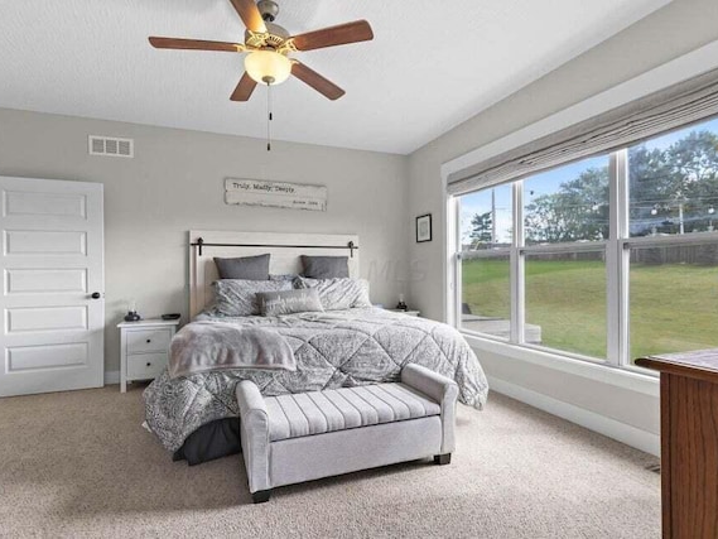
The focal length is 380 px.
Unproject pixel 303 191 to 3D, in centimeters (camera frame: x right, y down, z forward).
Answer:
(-65, -92, 443)

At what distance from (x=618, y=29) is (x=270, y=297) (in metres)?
3.12

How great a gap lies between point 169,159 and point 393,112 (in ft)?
7.73

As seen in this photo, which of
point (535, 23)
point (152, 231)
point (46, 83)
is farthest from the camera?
point (152, 231)

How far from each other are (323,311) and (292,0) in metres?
2.35

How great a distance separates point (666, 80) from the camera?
87.2 inches

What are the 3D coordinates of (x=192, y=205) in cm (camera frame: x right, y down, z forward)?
(-179, -69, 401)

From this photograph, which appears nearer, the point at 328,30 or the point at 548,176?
the point at 328,30

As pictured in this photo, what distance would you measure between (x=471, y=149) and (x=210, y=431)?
3.31 m

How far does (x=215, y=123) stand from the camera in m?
3.83

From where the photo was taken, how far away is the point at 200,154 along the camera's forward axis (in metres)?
4.05

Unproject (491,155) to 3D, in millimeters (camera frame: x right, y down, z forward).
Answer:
(1202, -1034, 3502)

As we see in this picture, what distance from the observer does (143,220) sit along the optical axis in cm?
383

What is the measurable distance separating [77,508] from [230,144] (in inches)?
137

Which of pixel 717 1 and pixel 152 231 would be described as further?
pixel 152 231

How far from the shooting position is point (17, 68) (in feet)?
8.97

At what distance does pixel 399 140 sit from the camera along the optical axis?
4443 mm

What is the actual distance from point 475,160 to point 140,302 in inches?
143

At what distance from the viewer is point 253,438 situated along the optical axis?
1.75 metres

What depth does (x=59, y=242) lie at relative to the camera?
3.43 meters

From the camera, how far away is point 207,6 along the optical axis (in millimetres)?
2141

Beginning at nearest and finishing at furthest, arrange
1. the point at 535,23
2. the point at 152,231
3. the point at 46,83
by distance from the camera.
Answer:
the point at 535,23
the point at 46,83
the point at 152,231

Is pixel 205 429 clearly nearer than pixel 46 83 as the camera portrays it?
Yes
